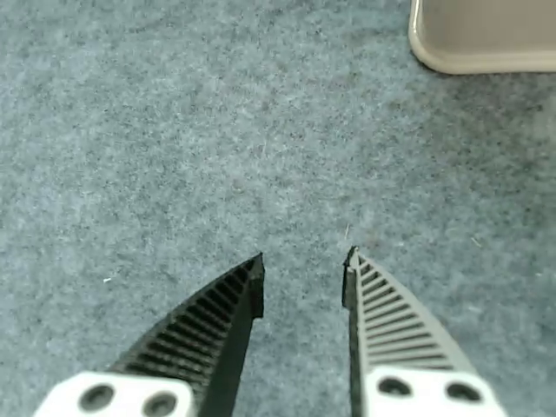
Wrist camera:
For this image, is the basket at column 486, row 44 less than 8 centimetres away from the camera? no
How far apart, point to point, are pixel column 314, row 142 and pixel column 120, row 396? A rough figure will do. 11 centimetres
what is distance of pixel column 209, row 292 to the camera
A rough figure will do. 11 centimetres
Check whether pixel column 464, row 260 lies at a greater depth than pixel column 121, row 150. no
